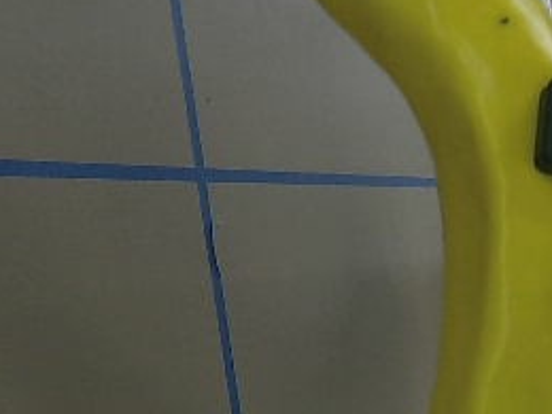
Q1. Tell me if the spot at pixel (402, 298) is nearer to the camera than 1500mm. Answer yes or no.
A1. yes

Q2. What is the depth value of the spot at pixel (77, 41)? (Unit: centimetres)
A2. It's about 65.1cm away.

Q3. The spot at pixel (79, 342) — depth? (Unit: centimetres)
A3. Its depth is about 60.3cm.

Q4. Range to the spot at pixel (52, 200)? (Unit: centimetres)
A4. Roughly 60.8cm.

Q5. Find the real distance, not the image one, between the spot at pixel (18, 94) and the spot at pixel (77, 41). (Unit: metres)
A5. It comes to 0.067m.

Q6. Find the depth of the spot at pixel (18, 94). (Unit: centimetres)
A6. The spot at pixel (18, 94) sits about 60.4cm away.

